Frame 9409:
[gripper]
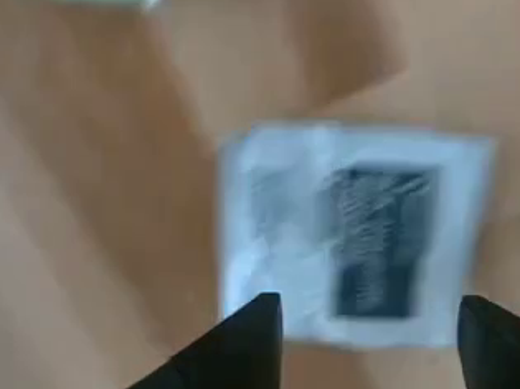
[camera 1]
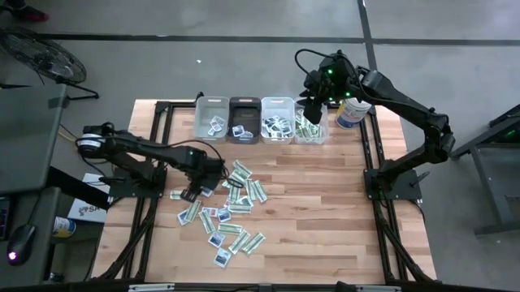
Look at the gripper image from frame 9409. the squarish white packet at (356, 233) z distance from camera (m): 0.117
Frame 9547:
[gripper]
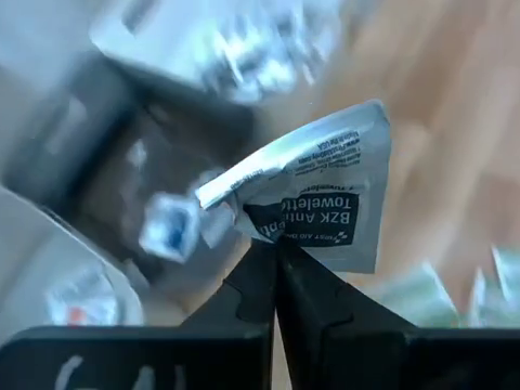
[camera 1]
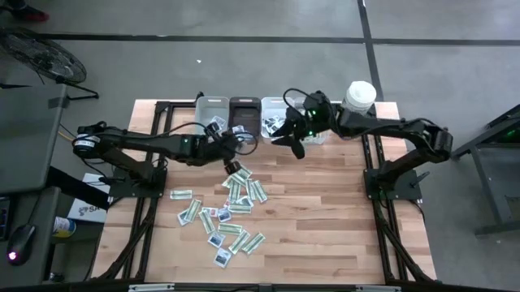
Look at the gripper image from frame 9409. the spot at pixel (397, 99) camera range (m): 0.111
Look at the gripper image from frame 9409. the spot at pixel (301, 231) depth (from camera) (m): 0.117
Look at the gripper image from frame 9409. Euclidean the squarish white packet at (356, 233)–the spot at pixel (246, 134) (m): 0.032
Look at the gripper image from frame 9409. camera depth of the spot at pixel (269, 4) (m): 0.108
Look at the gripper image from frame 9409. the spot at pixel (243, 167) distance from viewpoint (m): 0.115
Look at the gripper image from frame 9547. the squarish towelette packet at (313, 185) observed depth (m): 0.098
